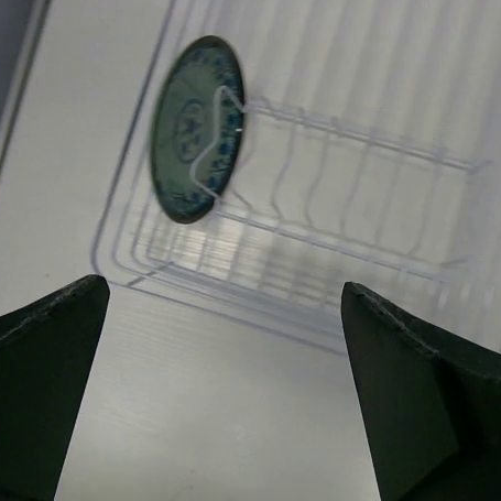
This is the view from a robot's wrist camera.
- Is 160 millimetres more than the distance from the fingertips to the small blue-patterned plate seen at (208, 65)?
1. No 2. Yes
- 1
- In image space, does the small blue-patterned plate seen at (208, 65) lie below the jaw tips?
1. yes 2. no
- 2
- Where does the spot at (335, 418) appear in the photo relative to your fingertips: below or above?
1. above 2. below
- 2
